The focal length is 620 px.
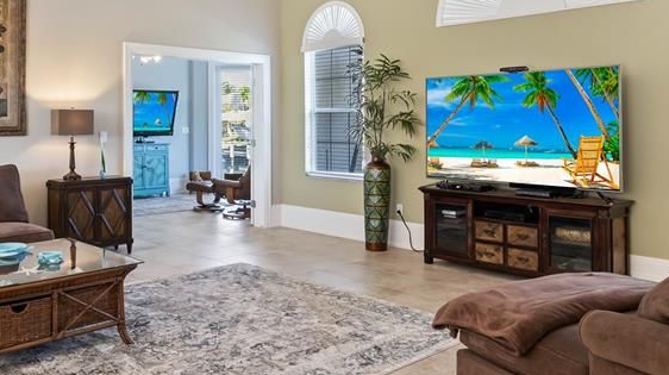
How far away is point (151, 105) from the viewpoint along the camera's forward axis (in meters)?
10.2

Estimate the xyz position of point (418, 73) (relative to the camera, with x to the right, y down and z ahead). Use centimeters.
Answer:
(81, -115, 635)

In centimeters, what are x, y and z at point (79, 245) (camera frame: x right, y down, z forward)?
(-166, 39, 387)

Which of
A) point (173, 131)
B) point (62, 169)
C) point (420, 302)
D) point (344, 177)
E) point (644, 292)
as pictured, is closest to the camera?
point (644, 292)

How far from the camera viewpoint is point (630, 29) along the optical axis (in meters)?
5.17

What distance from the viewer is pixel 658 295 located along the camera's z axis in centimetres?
226

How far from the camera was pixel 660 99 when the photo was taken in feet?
16.8

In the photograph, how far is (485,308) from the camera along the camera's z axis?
2752mm

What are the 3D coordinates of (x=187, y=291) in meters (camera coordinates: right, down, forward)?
(-1.12, 0.78, 4.65)

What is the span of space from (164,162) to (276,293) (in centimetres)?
649

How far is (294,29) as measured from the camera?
750 centimetres

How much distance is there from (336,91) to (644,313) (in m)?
5.27

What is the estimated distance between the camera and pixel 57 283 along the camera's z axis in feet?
10.1

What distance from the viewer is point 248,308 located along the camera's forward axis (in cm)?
427

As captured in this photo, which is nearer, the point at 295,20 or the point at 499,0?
the point at 499,0

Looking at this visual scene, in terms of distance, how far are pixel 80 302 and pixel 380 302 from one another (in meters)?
2.14

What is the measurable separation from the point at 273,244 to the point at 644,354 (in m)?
4.81

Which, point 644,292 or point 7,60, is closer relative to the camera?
point 644,292

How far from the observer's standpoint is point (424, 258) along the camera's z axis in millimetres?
5986

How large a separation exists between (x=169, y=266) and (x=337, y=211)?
7.69 feet

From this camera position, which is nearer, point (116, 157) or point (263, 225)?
point (116, 157)

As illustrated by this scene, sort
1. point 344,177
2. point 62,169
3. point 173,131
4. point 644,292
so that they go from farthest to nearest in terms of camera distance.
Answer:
1. point 173,131
2. point 344,177
3. point 62,169
4. point 644,292

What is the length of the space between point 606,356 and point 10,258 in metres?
2.95
